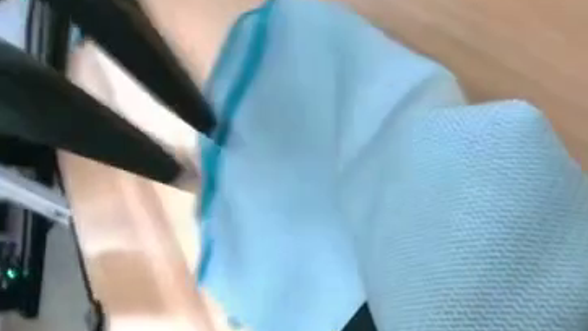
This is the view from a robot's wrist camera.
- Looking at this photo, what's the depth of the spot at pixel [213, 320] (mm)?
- 264 mm
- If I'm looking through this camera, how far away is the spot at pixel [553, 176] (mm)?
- 82 mm
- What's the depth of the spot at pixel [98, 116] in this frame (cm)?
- 14.3 cm
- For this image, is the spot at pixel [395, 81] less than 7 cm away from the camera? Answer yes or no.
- No
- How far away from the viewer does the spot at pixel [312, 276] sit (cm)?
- 17.4 cm
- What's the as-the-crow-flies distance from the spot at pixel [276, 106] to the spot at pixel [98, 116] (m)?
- 0.065 m
